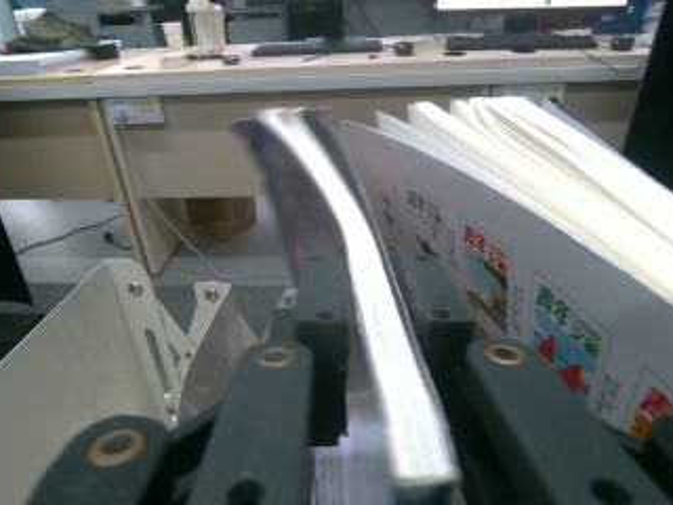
measured depth of the spot at x=91, y=154 = 1481 millimeters
measured depth of the spot at x=34, y=432 = 213 millimeters
the rack at x=78, y=369 depth estimate = 246 millimeters
sensor-to-spot at x=181, y=236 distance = 1902 millimeters
the rack at x=78, y=369 to the spot at x=537, y=32 straight line = 1797 millimeters
nearest to cam (the spot at x=148, y=398|the spot at x=333, y=47) = The spot at x=148, y=398
proximity winner the spot at x=99, y=350 vs the spot at x=537, y=32 = The spot at x=99, y=350
